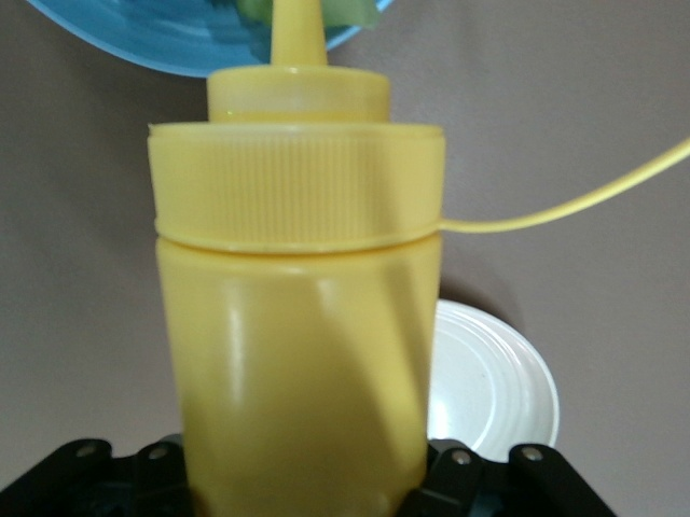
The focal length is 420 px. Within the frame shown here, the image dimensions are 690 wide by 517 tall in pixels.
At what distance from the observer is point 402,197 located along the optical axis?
0.07 metres

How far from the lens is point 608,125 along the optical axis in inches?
8.38

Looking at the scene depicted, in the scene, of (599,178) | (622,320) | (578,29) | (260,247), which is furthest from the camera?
(622,320)

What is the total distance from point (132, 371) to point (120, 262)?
0.07m

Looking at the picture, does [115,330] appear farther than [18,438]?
No

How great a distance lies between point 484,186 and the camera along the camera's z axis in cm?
22.0

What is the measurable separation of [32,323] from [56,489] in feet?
0.60

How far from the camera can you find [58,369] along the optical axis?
24.5 cm

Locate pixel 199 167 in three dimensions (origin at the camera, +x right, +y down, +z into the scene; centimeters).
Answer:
(-2.3, -1.5, 6.6)

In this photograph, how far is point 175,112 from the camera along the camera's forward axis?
19.5 cm

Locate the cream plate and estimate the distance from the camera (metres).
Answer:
(500, 392), 0.264 metres

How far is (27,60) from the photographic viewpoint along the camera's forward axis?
183 millimetres

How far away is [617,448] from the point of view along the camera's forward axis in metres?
0.30

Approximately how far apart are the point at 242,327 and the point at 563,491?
76 mm

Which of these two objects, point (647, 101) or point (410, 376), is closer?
point (410, 376)

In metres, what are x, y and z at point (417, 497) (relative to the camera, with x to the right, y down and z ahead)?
(0.015, 0.051, 0.090)

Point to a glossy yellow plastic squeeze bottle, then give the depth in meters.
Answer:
[301, 324], 0.070 meters

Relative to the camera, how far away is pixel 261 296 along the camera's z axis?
0.224ft

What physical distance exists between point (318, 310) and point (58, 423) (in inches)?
10.95
